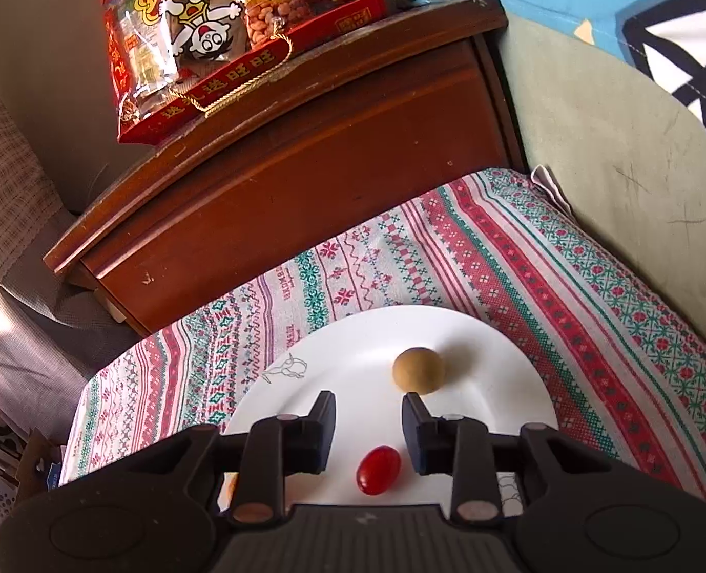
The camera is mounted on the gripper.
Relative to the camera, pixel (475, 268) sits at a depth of 10.0 in.
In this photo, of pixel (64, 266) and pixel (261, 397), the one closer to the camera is pixel (261, 397).
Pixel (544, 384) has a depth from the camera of 6.5 in.
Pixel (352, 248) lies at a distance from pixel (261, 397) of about 5.9 in.
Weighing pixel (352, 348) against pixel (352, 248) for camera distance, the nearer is pixel (352, 348).
